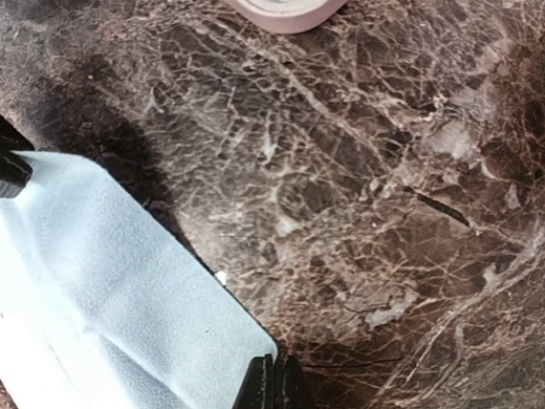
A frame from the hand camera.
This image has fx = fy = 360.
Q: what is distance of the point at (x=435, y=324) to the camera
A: about 9.1 cm
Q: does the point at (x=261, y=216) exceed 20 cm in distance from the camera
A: no
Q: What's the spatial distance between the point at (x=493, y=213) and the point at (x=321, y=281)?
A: about 5.2 cm
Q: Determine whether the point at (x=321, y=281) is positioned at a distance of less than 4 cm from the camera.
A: no
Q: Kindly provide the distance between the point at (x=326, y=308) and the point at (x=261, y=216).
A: about 3.1 cm
